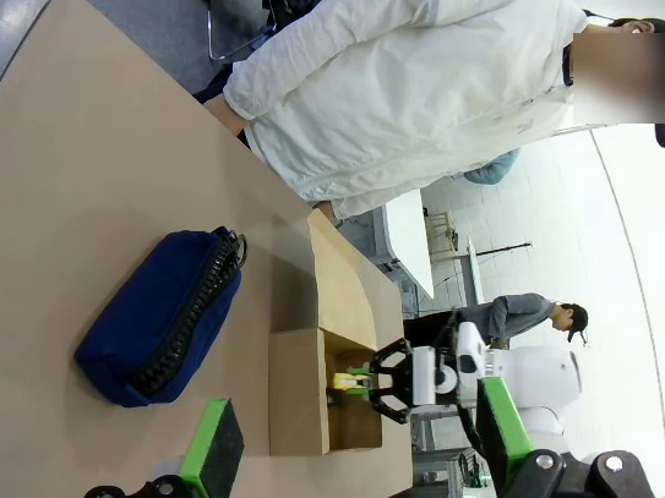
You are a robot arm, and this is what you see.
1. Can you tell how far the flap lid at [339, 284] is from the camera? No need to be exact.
approx. 73 centimeters
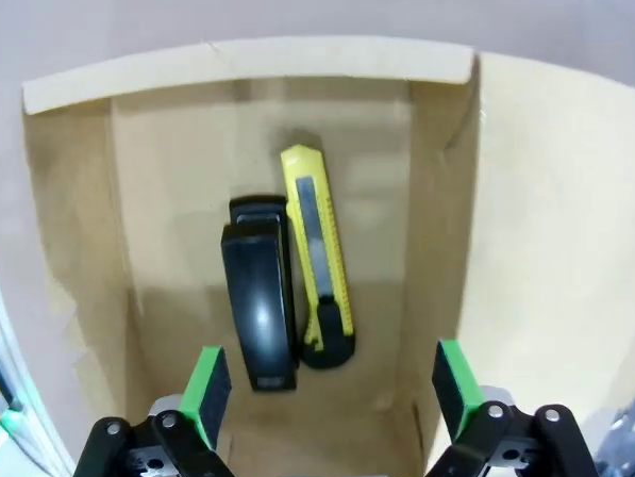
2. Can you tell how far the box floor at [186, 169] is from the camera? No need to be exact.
approx. 22 centimeters
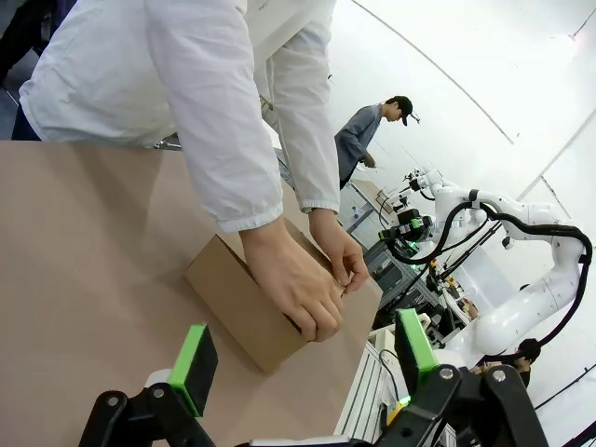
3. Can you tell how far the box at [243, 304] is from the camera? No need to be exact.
approx. 42 centimeters
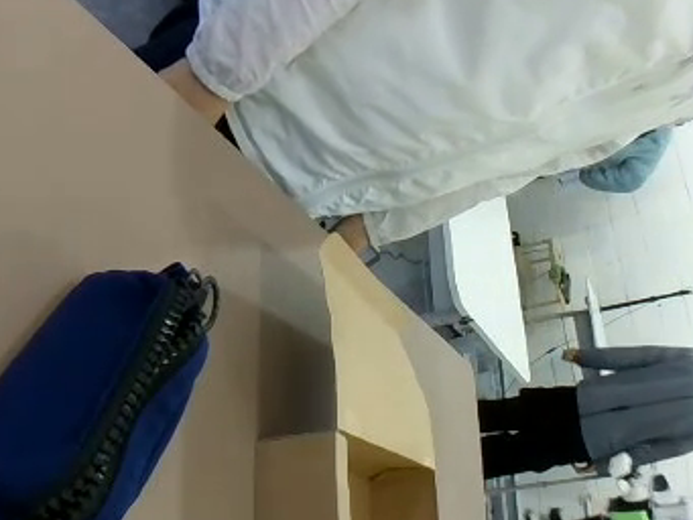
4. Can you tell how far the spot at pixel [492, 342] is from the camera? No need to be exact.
approx. 150 centimeters
